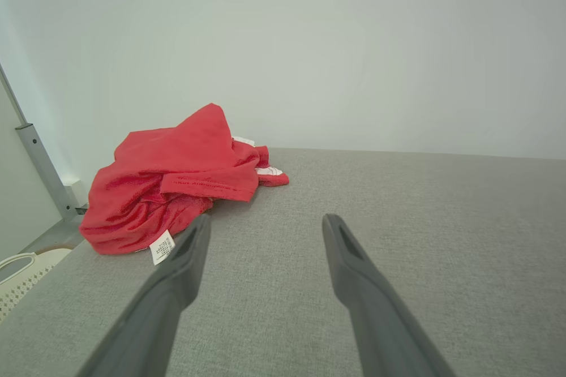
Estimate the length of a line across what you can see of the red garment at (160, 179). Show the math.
Actual span ≈ 21.2 cm
Endpoints: (85, 214), (243, 142)
Apparent span = √((243 - 85)² + (214 - 142)²) = 174 px
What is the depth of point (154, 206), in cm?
30.1
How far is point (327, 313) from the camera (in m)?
0.220
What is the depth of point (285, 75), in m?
0.607
